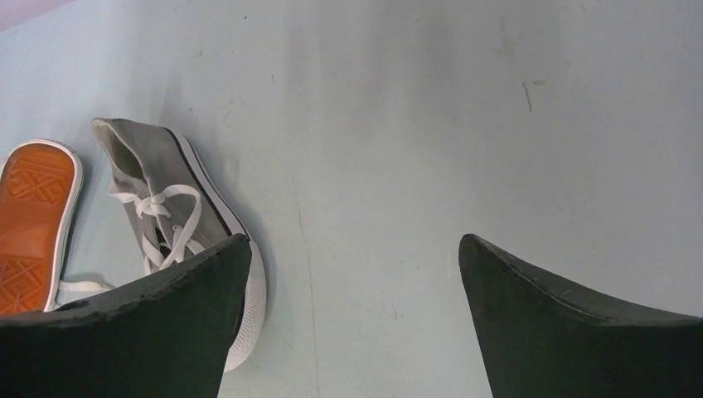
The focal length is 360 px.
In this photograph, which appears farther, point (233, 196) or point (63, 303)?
point (63, 303)

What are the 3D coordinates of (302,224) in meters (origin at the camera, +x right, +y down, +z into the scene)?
(-0.045, 0.021, 0.311)

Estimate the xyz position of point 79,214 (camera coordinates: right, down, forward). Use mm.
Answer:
(-322, 17, 413)

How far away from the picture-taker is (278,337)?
292 millimetres

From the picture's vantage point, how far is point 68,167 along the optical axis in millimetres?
382

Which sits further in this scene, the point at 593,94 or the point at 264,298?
the point at 264,298

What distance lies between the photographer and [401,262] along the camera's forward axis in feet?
0.90

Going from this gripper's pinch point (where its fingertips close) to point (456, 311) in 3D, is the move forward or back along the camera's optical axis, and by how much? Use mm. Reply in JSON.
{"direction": "forward", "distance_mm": 103}

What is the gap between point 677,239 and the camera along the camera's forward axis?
22.0 centimetres

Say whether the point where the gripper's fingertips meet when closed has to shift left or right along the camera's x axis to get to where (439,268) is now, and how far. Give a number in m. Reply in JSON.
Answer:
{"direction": "right", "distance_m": 0.064}

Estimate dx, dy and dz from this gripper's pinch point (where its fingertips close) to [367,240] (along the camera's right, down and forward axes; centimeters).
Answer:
(1.1, 1.5, 13.8)

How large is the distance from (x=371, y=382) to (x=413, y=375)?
3.2cm

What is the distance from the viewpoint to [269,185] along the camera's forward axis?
33.3cm

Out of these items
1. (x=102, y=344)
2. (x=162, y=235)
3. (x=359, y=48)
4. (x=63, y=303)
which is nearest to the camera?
(x=102, y=344)

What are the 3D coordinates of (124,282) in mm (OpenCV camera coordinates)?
(-236, 85, 363)

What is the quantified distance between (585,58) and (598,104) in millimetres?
39

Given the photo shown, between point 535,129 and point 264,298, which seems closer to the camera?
point 535,129

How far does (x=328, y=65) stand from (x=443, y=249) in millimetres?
207

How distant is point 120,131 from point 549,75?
37.0 centimetres

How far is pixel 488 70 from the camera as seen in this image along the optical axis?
29.0 cm

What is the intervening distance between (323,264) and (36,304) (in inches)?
12.58

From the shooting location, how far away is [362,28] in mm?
344

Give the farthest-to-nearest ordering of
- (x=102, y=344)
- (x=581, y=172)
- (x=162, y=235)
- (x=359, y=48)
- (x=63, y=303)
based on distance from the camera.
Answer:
(x=63, y=303)
(x=359, y=48)
(x=162, y=235)
(x=581, y=172)
(x=102, y=344)

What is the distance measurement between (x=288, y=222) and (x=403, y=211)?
10.3 cm

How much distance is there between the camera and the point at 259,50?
1.257 feet

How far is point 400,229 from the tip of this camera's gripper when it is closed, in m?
0.14

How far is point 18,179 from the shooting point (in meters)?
0.36
